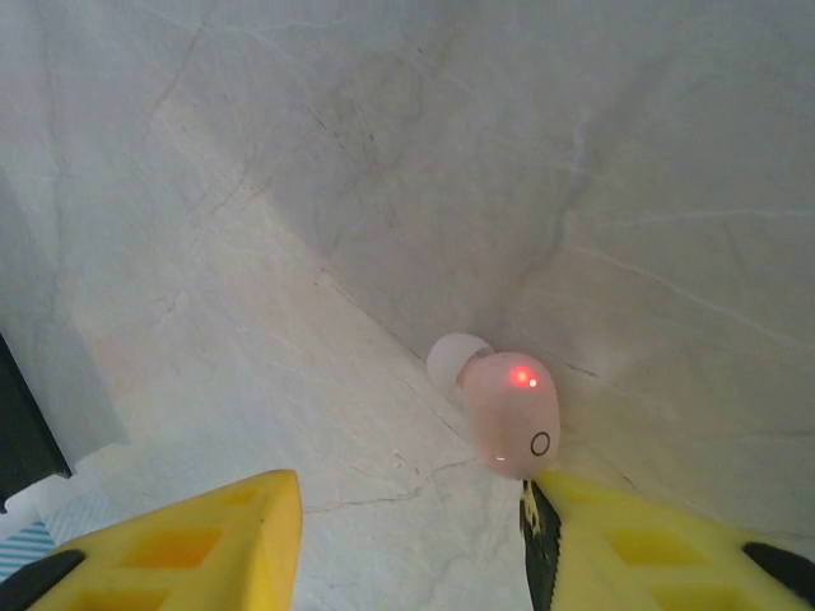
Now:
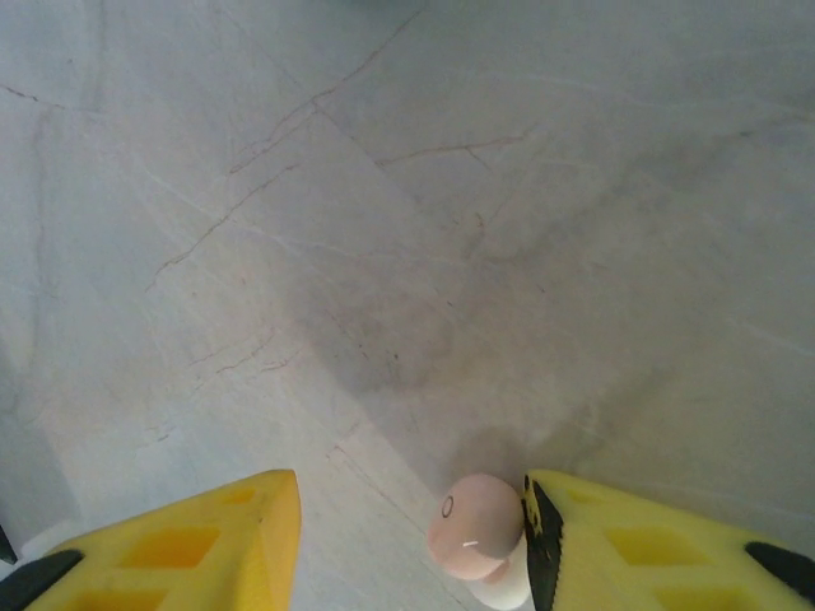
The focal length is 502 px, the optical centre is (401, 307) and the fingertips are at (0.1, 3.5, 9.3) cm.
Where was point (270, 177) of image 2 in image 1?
out of view
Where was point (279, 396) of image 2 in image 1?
[267, 225]
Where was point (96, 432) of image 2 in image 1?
[117, 319]
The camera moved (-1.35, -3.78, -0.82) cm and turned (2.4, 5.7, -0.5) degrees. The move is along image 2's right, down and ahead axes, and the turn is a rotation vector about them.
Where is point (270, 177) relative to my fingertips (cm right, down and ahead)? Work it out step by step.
Same point in image 1: out of view, so can't triangulate
Depth ≈ 10.5 cm
Right of the camera = (x - centre x) · depth / focal length = (270 - 401) · 10.5 / 502 = -2.7 cm
Down from the camera = (y - centre y) · depth / focal length = (177 - 307) · 10.5 / 502 = -2.7 cm
Offset = (right, down, depth) - fingertips = (-2.7, -2.7, 10.5) - (0.1, 3.5, 9.3) = (-2.8, -6.2, 1.2) cm
Between the fingers? no
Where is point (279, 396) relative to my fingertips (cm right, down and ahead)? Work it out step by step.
Same point in image 1: (267, 225)
Lens distortion: small
With the camera's turn undone = (267, 225) rotated by (-2.4, -5.7, 0.5) degrees = (214, 243)
Disparity in y = 243 - 396 = -153 px
Pixels from centre = 243 - 307 = -64 px
Depth = (focal length · move down - pixels from centre · move ahead) / disparity = (502 · (-3.78) - (-64) · (-0.82)) / (-153) = (-1897.56 - 52.48) / (-153) = -1950.04 / (-153) = 12.7 cm
Right of the camera = (x - centre x) · depth / focal length = (279 - 401) · 12.7 / 502 = -3.1 cm
Down from the camera = (y - centre y) · depth / focal length = (396 - 307) · 12.7 / 502 = 2.3 cm
Offset = (right, down, depth) - fingertips = (-3.1, 2.3, 12.7) - (0.1, 3.5, 9.3) = (-3.2, -1.2, 3.4) cm
Between the fingers? no
